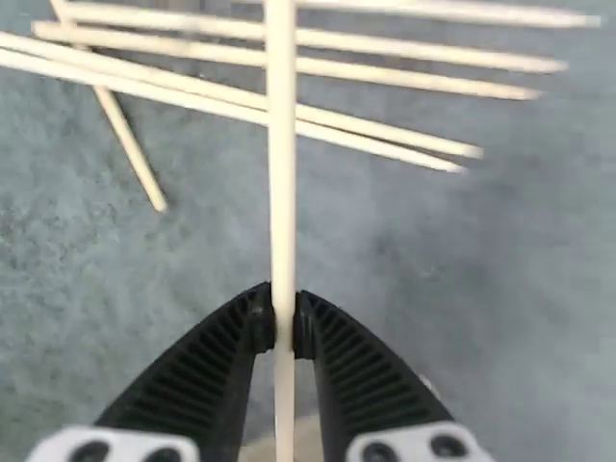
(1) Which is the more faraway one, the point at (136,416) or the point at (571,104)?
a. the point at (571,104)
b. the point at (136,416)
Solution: a.
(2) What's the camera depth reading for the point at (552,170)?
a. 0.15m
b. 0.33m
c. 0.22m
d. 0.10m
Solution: c.
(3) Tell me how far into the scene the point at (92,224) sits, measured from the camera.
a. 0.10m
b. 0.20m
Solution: b.
